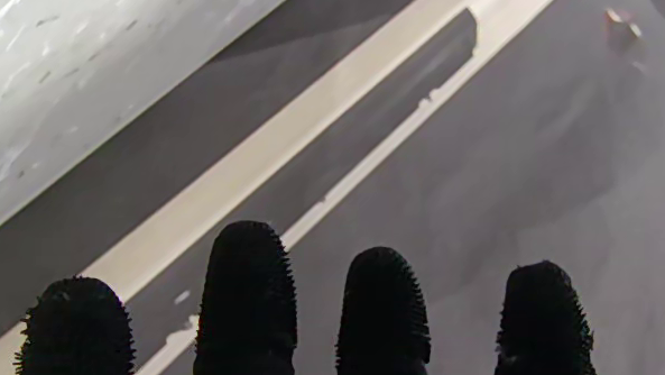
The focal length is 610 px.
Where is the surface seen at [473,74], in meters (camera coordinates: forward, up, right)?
(0.688, 0.124, 0.159)

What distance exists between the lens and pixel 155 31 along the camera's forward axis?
1.439ft

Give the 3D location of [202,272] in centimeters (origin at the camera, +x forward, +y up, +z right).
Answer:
(53.6, -7.4, -11.0)

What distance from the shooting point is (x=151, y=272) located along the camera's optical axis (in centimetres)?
52.0

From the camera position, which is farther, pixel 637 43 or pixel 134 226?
pixel 637 43

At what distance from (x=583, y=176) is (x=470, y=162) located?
150mm

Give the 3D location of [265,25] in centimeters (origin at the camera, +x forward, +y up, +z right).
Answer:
(62.0, 15.5, -6.3)

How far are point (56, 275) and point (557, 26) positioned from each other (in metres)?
0.61

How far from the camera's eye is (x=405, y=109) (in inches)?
25.57

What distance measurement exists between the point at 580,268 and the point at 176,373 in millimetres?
440

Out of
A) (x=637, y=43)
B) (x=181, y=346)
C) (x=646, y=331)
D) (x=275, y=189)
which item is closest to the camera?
(x=181, y=346)

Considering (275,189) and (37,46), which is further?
(275,189)

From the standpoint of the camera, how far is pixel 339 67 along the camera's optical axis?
2.087 feet

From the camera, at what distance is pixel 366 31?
0.66 meters

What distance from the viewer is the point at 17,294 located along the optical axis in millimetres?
474

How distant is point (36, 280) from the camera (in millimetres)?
483

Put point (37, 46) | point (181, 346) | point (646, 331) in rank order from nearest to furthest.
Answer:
point (37, 46)
point (181, 346)
point (646, 331)

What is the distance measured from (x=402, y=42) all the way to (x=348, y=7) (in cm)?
6.7

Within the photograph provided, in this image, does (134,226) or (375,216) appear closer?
(134,226)

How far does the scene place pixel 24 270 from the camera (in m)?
0.48

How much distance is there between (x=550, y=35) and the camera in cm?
73.5

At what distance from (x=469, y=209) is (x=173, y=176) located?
0.30 m

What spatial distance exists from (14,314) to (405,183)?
36.3 cm
